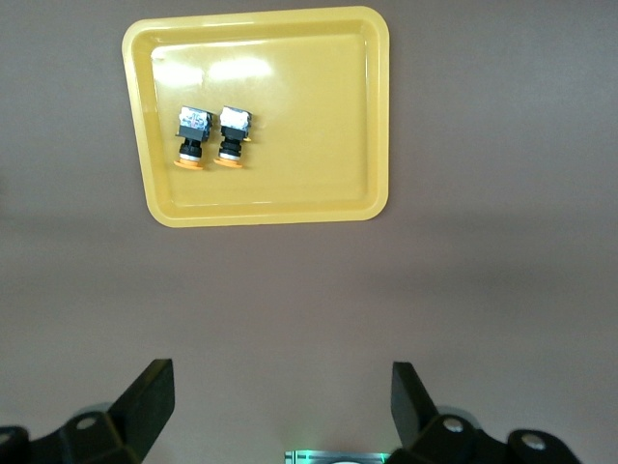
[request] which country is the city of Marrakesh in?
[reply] Marrakesh is in Morocco.
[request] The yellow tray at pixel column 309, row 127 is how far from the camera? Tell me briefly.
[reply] Roughly 511 mm.
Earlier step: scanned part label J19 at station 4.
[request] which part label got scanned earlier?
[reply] J19
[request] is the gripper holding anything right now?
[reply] No, nothing is between the gripper's fingers.
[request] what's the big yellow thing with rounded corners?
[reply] A shallow plastic tray
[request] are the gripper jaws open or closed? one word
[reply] Open
